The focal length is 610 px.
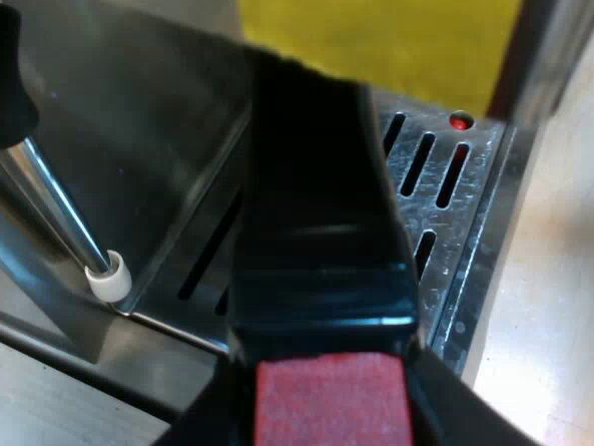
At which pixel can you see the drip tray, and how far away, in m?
[473,218], 0.251 m

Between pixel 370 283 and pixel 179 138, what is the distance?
0.163m

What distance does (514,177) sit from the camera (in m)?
0.266

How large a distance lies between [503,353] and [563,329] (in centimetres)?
3.2

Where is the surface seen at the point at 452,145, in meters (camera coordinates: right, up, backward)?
(0.069, 0.034, -0.271)

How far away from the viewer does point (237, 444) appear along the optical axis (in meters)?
0.084

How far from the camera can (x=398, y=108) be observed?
0.931ft

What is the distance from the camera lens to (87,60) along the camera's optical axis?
0.168 meters

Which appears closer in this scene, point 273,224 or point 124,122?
point 273,224

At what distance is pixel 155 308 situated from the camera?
22.9cm

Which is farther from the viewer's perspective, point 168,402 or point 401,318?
point 168,402

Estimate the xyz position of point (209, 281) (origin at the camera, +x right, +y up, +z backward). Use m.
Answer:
(-0.034, -0.023, -0.235)

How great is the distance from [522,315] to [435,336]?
0.085 metres

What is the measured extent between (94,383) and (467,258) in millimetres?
149

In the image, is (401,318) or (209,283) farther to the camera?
(209,283)

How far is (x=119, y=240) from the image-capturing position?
21.1 centimetres

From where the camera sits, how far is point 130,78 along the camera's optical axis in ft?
0.618

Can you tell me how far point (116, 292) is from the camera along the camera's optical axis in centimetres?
20.2
